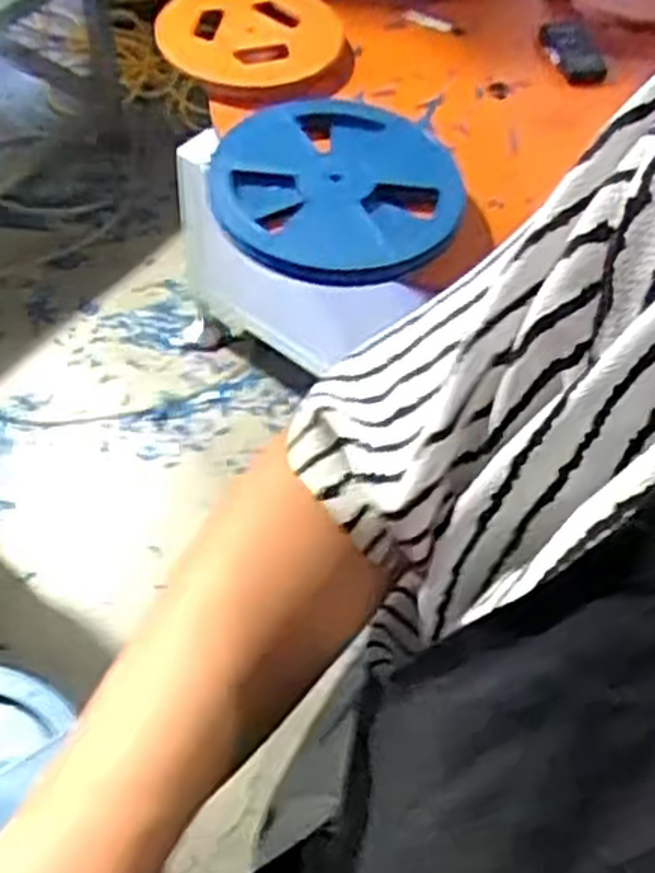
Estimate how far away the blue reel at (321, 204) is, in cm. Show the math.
Edges: (208, 192), (466, 192)
Actual span ≈ 31.7 cm
Span in the image = 466 - 208 = 258 px
Focal length ≈ 970 px
Distance = focal length * actual span / span in the image = 970 * 31.7 / 258 = 119.2 cm
